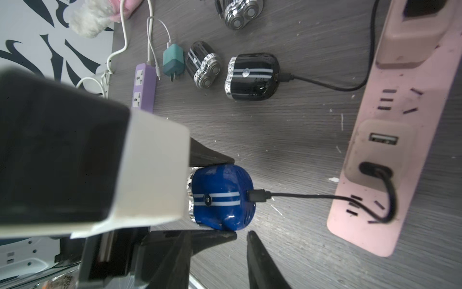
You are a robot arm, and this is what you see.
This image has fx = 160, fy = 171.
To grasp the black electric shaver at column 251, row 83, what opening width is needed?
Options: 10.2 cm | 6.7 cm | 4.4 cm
6.7 cm
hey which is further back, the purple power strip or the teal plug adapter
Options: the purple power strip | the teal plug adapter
the purple power strip
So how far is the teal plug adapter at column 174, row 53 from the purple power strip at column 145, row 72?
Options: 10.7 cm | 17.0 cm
10.7 cm
